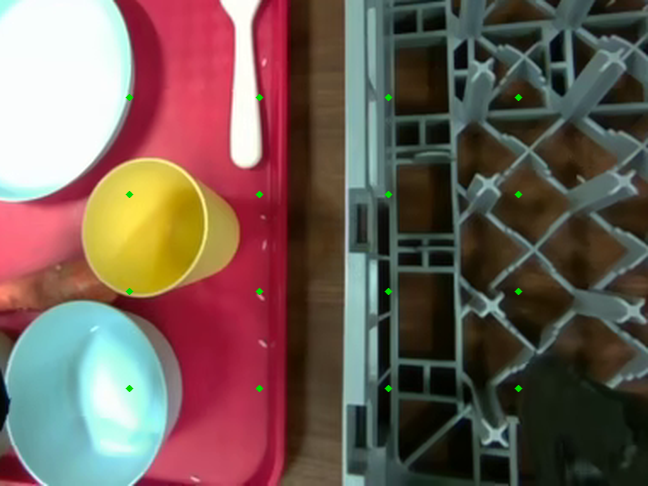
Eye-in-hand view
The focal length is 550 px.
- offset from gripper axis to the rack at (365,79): right by 4.9 centimetres, then up by 0.6 centimetres
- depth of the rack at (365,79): 25.7 centimetres
